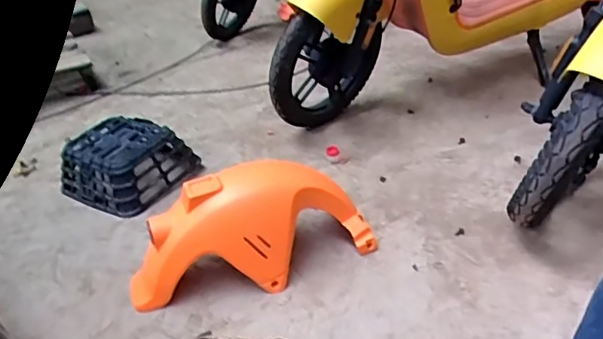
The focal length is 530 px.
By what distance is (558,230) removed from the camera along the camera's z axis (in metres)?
1.034

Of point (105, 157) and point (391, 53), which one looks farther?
point (391, 53)

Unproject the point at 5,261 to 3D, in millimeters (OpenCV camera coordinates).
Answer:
(-656, 203, 1185)

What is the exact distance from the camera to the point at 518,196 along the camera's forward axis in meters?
0.892

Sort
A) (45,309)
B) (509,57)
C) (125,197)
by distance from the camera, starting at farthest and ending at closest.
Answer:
(509,57) → (125,197) → (45,309)

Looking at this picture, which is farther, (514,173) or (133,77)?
(133,77)

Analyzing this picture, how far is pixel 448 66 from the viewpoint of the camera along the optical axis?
1.796 meters

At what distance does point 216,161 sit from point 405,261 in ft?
2.089

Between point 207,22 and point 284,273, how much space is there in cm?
162.0

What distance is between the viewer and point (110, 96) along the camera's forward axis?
1.923 meters

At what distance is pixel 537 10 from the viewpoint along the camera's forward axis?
154.4 cm

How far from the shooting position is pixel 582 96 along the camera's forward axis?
79.4 centimetres

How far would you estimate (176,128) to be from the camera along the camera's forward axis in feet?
5.453

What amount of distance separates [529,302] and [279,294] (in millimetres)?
424

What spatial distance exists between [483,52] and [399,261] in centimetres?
100.7

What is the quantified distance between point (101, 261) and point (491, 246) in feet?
2.585

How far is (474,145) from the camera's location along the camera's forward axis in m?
1.358

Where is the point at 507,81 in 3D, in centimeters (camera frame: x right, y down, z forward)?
(64.1, -27.3, 166.3)

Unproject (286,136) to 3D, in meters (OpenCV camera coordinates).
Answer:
(-0.044, -0.092, 1.508)

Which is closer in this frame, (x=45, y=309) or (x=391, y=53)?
(x=45, y=309)

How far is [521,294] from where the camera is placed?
35.52 inches

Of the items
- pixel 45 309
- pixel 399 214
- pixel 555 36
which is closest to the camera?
pixel 45 309

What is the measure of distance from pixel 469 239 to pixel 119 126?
3.064 ft
